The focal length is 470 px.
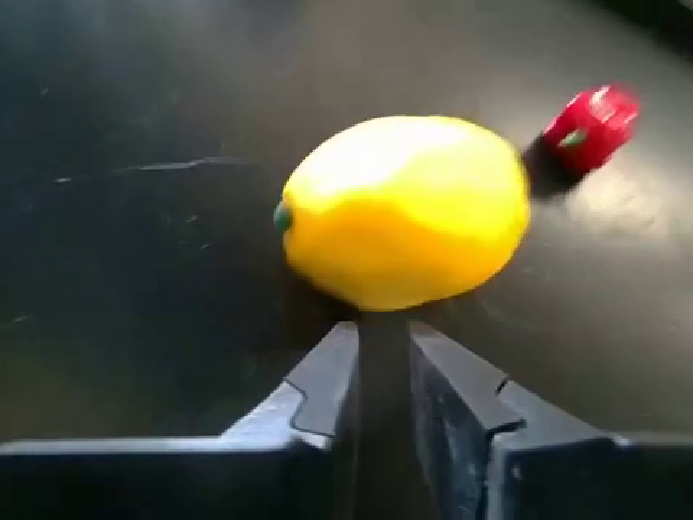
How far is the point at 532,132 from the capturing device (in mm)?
198

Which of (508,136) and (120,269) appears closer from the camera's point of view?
(120,269)

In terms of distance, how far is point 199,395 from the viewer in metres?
0.12

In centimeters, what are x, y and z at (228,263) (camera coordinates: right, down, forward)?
(-3.5, 0.1, 13.8)

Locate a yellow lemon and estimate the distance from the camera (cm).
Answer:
(402, 210), 10.7 cm

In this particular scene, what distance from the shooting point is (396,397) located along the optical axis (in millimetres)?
131

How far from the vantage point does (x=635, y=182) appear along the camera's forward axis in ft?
0.65

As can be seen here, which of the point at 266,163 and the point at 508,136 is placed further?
the point at 508,136

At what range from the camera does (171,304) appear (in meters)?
0.13

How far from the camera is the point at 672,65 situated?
0.831 feet

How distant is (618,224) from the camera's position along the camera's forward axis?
0.18m

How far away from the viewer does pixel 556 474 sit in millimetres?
45

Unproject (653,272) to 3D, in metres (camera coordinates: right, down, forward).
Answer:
(0.116, 0.005, 0.177)

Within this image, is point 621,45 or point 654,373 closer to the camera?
point 654,373

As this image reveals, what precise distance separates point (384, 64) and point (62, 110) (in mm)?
122

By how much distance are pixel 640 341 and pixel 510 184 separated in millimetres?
86

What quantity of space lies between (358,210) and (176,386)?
64 mm

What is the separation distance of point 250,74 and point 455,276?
0.374 feet
